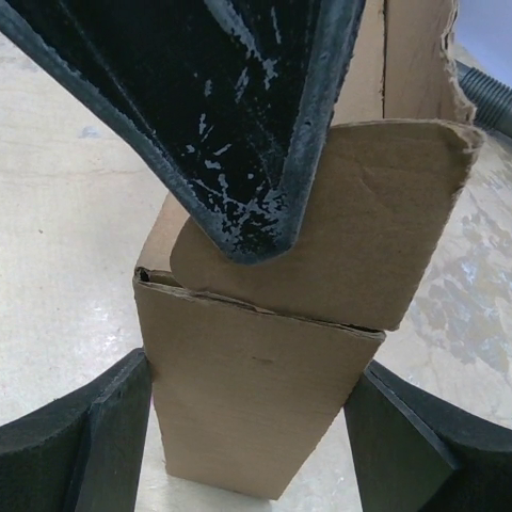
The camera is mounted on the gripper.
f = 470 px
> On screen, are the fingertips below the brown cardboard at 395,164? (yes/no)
Yes.
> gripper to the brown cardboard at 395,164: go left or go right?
Easy: right.
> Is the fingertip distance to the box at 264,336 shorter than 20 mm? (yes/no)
no
